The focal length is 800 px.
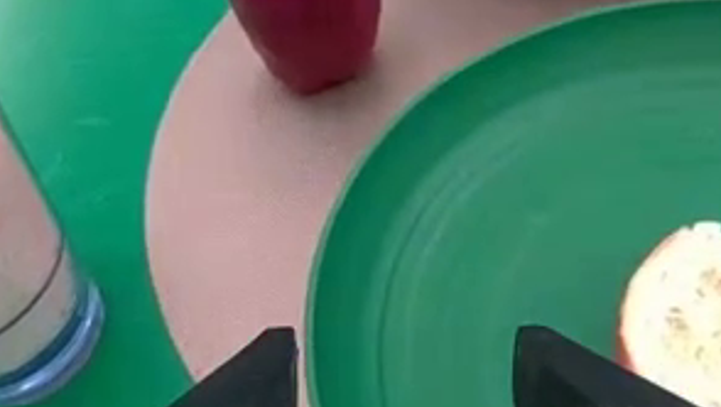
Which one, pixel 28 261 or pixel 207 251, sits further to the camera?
pixel 207 251

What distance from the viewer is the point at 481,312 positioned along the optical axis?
253 millimetres

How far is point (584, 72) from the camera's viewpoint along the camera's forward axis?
0.29m

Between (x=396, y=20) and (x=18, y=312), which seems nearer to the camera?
(x=18, y=312)

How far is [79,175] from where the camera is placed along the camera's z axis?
34.0 centimetres

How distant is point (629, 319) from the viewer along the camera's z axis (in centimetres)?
22.4

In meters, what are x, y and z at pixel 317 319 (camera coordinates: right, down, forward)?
(-0.013, 0.034, 0.233)

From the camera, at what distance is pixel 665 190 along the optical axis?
10.72 inches

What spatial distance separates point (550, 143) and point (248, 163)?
0.12 meters

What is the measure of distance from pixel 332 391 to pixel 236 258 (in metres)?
0.09

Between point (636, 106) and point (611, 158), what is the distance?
0.02 metres

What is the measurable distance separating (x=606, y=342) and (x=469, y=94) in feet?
0.33

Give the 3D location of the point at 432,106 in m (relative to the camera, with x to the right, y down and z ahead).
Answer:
(0.025, -0.034, 0.283)

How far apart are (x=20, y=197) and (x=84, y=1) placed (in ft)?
0.72

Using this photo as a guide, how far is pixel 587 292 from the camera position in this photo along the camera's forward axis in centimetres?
25.4

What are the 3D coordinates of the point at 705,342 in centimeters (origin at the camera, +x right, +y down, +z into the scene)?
(9.4, 3.8, 21.7)

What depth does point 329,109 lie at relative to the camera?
0.34 metres

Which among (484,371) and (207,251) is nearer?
(484,371)

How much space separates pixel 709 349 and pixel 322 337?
10.6 centimetres

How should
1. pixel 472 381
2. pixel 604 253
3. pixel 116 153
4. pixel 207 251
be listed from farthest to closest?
pixel 116 153 > pixel 207 251 > pixel 604 253 > pixel 472 381

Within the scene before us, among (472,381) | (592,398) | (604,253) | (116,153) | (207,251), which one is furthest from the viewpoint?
(116,153)

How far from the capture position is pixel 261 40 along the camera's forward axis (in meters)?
0.31

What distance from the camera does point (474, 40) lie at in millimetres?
355
